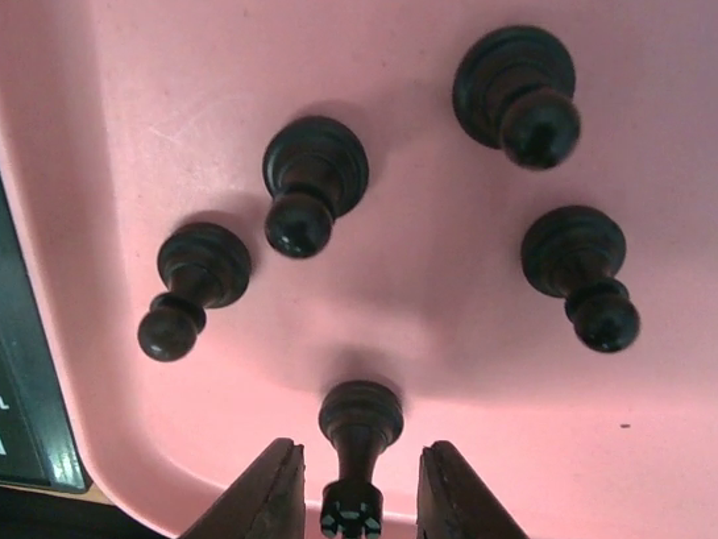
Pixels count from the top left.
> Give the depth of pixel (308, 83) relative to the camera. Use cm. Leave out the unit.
7.3
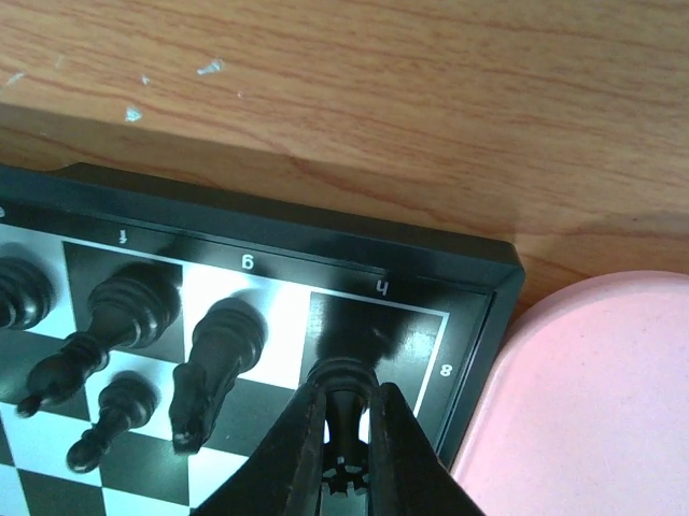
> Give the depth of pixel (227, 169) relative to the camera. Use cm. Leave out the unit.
10.7
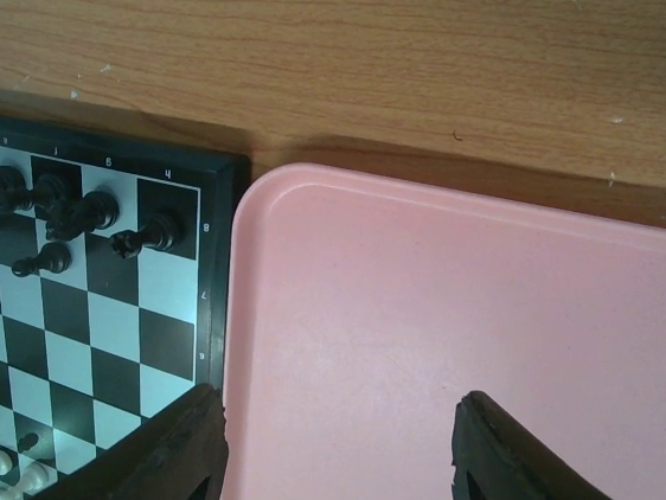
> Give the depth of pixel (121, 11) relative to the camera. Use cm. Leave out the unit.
20.3
